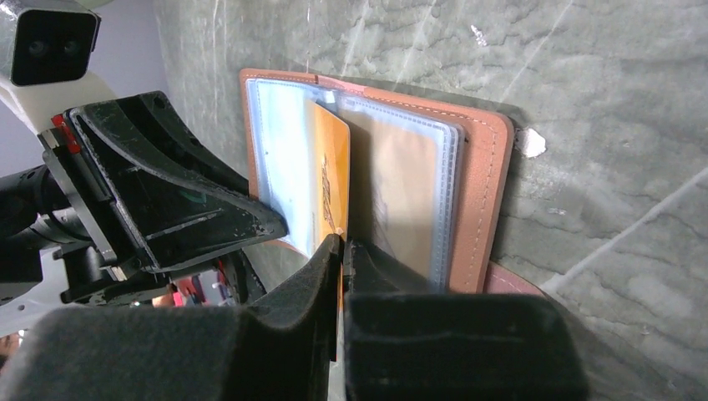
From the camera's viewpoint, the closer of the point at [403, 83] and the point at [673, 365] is the point at [673, 365].
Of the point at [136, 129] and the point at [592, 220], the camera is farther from the point at [136, 129].
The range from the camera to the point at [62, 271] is 355 mm.
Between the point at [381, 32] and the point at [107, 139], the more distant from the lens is the point at [107, 139].
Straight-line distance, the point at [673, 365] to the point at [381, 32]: 116 mm.
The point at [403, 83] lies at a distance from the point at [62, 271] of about 405 mm.
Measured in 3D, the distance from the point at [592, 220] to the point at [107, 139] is 208 mm.
